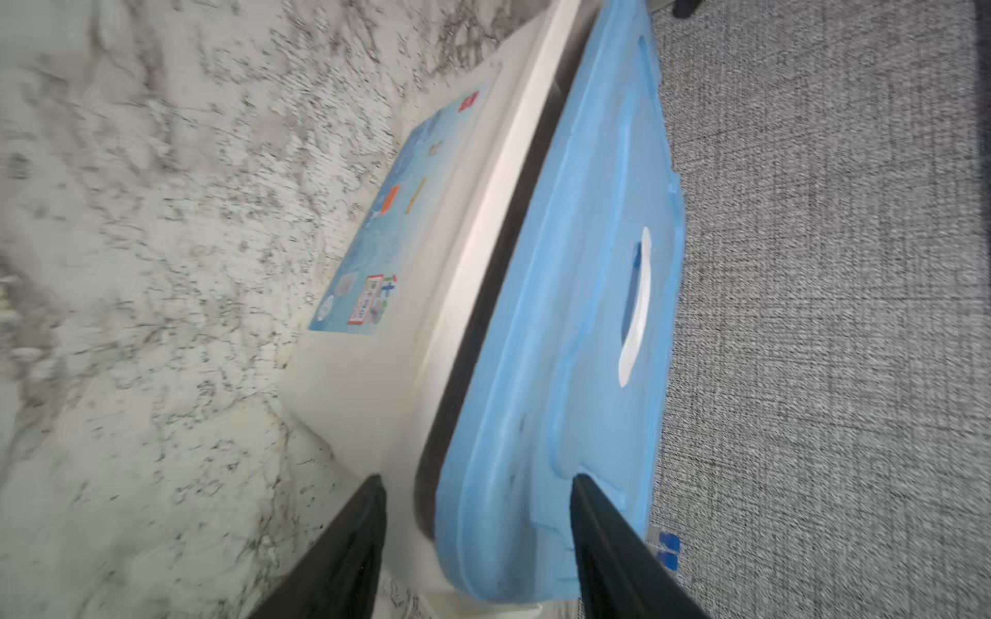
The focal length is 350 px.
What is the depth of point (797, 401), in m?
0.48
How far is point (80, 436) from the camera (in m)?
0.17
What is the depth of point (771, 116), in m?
0.54
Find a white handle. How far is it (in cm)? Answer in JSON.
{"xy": [638, 323], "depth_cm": 22.4}
